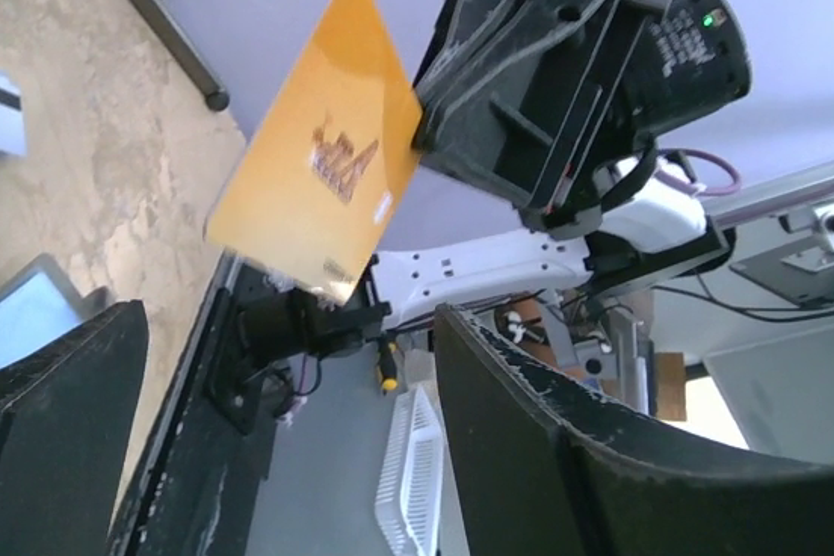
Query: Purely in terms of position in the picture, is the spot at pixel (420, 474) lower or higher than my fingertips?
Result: lower
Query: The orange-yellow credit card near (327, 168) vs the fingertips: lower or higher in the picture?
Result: higher
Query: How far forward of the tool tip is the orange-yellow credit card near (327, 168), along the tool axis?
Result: 1.2 cm
